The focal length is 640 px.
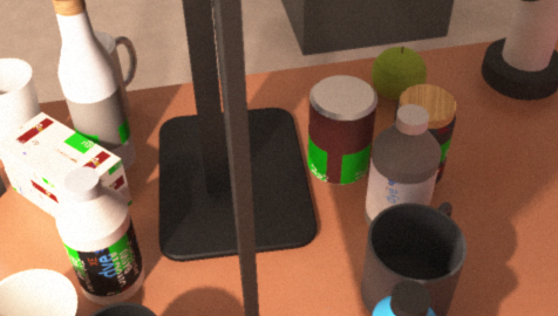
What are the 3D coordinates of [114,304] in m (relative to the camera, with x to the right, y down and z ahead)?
(-0.132, 0.117, 0.525)

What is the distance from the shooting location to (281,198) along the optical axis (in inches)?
28.53

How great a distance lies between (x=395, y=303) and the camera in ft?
1.640

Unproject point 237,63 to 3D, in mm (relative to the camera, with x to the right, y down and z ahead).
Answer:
(-17, -38, 255)

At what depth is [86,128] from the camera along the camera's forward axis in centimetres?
70.9

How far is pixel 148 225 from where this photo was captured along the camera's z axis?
2.340 ft

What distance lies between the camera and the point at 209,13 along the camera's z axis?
0.560 meters

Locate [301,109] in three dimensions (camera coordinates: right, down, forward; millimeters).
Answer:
(30, -64, 843)

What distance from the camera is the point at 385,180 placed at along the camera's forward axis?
639mm

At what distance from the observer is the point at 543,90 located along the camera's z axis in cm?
83.5

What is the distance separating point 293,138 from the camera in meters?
0.791

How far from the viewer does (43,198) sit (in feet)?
2.310
